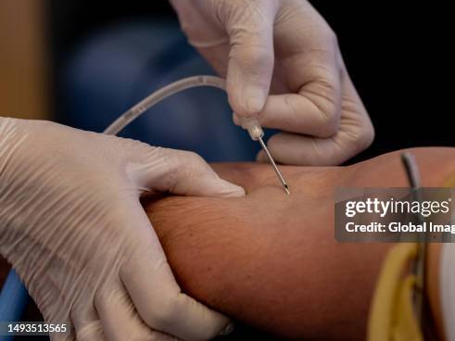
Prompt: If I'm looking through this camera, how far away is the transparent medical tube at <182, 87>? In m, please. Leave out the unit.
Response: 0.505

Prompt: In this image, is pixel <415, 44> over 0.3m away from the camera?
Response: yes

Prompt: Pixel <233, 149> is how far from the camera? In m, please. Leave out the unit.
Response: 0.630

